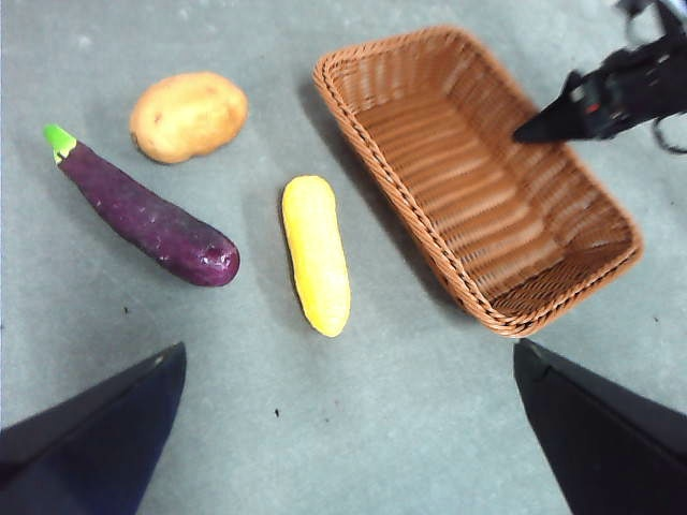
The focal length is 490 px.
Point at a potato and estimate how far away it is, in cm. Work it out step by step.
Location: (188, 117)
Opposite edges: (131, 132), (246, 97)
Size in pixels = sqrt((246 - 131)^2 + (132 - 97)^2) = 120 px
Actual size ≈ 9.4 cm
Distance = focal length * actual size / size in pixels = 490 * 9.4 / 120 = 38.4 cm
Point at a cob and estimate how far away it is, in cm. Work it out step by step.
Location: (317, 254)
Opposite edges: (303, 175), (331, 337)
Size in pixels = sqrt((331 - 303)^2 + (337 - 175)^2) = 164 px
Actual size ≈ 13.2 cm
Distance = focal length * actual size / size in pixels = 490 * 13.2 / 164 = 39.4 cm
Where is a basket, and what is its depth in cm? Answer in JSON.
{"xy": [462, 182], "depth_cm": 48.7}
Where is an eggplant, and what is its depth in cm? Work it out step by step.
Location: (145, 215)
Opposite edges: (54, 159), (234, 277)
Size in pixels = sqrt((234 - 54)^2 + (277 - 159)^2) = 215 px
Actual size ≈ 15.4 cm
Distance = focal length * actual size / size in pixels = 490 * 15.4 / 215 = 35.1 cm
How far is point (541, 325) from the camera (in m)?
0.350
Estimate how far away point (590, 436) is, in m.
0.099
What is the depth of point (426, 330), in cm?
40.0
